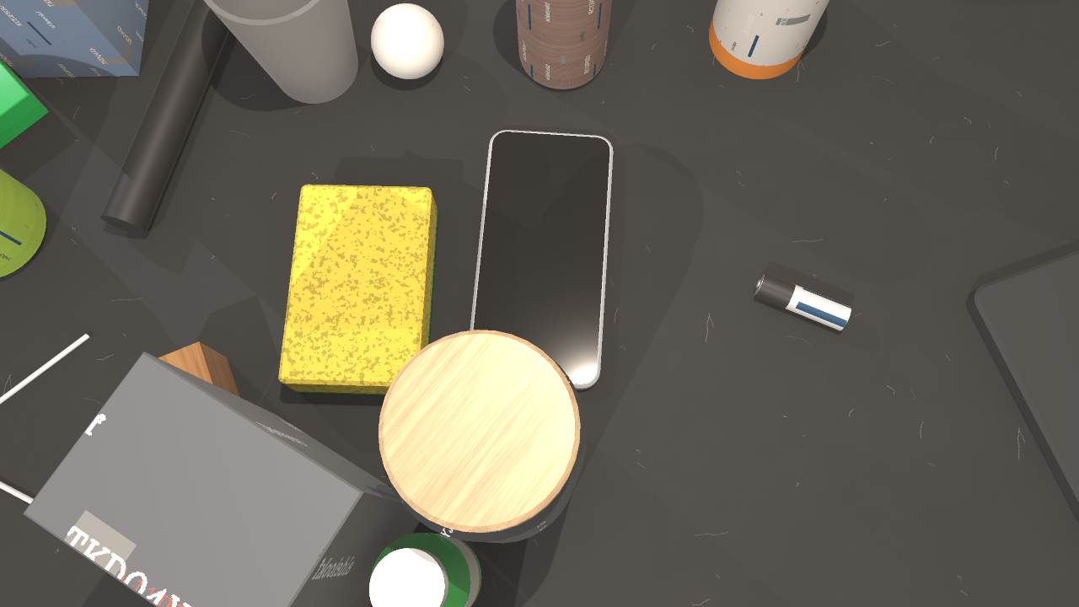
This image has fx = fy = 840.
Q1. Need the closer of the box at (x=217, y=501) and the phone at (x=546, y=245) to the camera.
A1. the box

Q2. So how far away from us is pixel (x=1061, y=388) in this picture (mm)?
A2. 444 millimetres

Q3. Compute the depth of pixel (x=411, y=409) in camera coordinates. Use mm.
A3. 306 millimetres

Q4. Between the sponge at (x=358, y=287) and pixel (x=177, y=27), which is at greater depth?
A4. pixel (x=177, y=27)

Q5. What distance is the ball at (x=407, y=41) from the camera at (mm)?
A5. 477 millimetres

